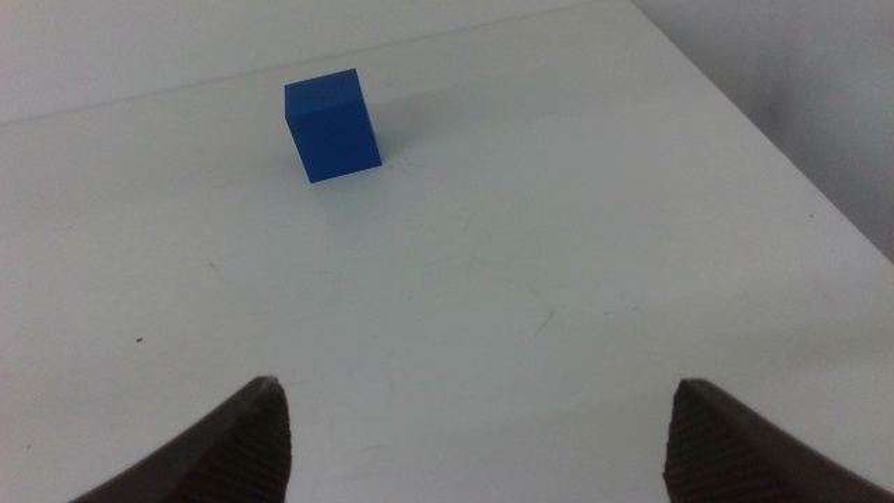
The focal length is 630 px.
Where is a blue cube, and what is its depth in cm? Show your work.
Position in the image: (327, 116)
Edge pixels: (316, 78), (343, 174)
Apparent size = √((343 - 316)² + (174 - 78)²) = 100 px
True size ≈ 6.8 cm
Depth = focal length × true size / apparent size = 630 × 6.8 / 100 = 42.8 cm
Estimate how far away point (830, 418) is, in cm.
23.5
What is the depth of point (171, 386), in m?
0.308
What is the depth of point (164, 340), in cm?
33.4
